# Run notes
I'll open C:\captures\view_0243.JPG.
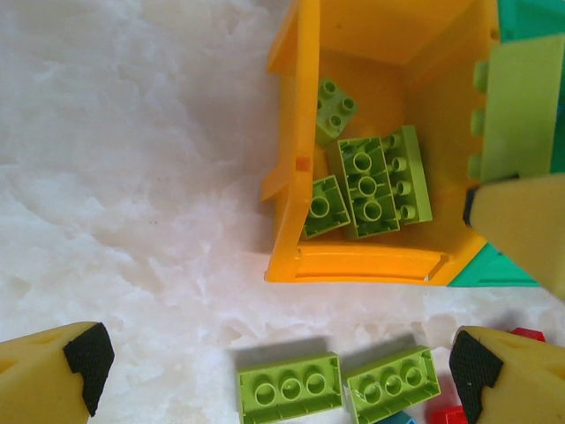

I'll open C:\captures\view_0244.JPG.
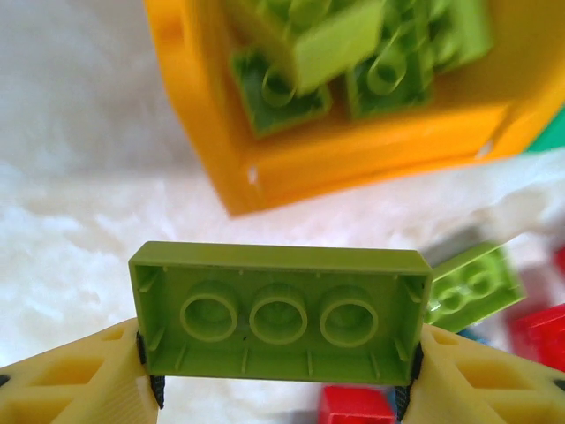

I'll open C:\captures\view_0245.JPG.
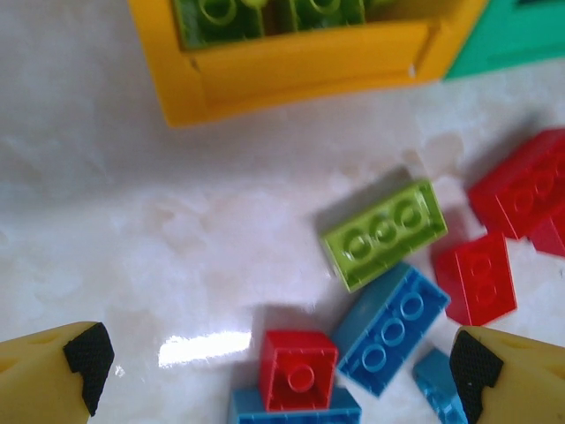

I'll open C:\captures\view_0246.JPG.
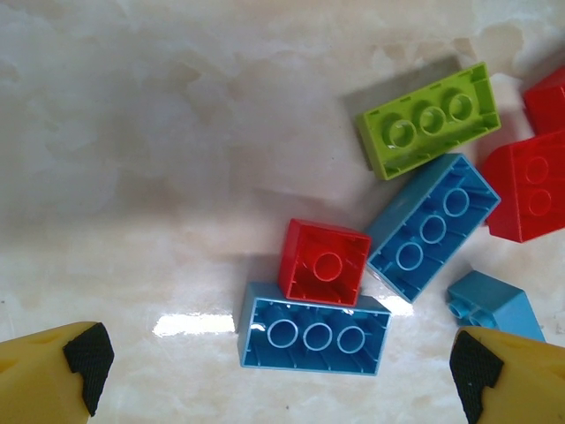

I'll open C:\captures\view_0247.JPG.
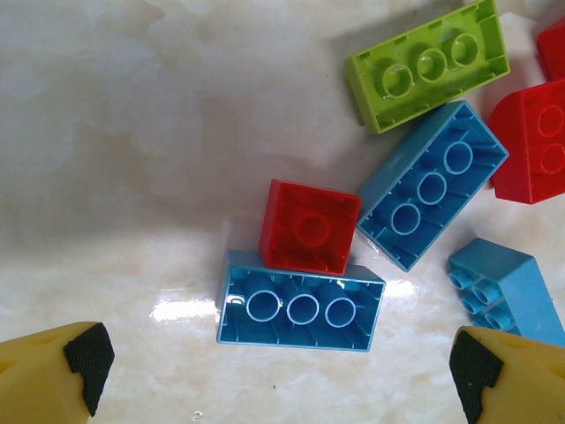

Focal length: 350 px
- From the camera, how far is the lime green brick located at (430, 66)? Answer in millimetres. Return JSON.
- {"answer_mm": 142}
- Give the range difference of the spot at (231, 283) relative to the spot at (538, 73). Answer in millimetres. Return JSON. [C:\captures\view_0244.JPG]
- {"answer_mm": -30}
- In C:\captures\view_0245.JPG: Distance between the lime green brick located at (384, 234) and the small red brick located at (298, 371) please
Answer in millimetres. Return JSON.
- {"answer_mm": 81}
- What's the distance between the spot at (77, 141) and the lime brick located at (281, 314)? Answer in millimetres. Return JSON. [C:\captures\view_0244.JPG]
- {"answer_mm": 133}
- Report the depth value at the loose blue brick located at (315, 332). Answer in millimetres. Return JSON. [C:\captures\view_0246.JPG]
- {"answer_mm": 156}
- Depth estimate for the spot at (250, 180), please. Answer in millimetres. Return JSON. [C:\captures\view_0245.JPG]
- {"answer_mm": 168}
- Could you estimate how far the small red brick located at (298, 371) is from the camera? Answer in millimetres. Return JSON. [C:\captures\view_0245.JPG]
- {"answer_mm": 166}
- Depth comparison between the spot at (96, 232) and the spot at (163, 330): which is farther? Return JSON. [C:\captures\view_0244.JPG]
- {"answer": "spot at (96, 232)"}
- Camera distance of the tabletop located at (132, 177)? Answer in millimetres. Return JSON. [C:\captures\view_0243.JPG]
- {"answer_mm": 211}
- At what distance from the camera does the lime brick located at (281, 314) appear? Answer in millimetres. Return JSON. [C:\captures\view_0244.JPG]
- {"answer_mm": 83}
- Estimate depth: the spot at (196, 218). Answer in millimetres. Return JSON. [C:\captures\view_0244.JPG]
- {"answer_mm": 167}
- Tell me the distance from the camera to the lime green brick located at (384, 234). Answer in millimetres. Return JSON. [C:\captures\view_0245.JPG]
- {"answer_mm": 181}
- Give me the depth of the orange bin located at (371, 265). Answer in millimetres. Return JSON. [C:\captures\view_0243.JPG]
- {"answer_mm": 201}
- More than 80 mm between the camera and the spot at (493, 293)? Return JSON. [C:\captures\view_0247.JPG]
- {"answer": true}
